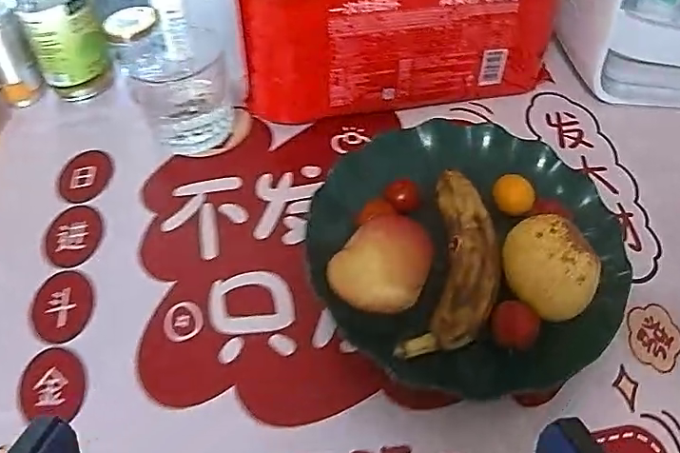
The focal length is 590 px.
If a pointer landed on the red-yellow apple at 379,265 when it was meant for the speckled yellow pear at 550,265, which direction would correct it, left or right? Right
Is it a mistake to try to cover the red-yellow apple at 379,265 with a cloth cut exactly to the outline of the dark green scalloped plate at 494,380? No
To find the red-yellow apple at 379,265 in the image after spotting the speckled yellow pear at 550,265, should I look left or right? Left
